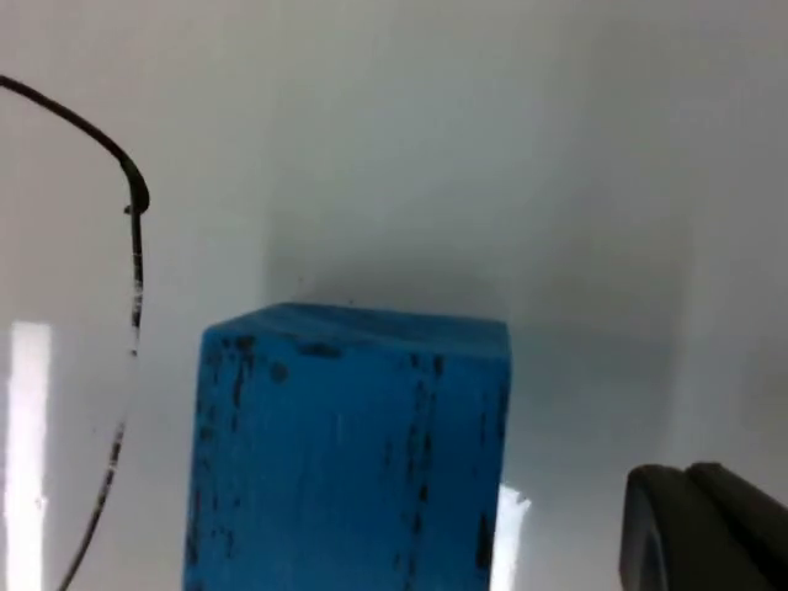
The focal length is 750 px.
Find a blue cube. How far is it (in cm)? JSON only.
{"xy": [351, 425], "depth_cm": 11.9}
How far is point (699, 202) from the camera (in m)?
0.158
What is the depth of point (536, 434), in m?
0.166
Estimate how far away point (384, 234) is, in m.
0.167
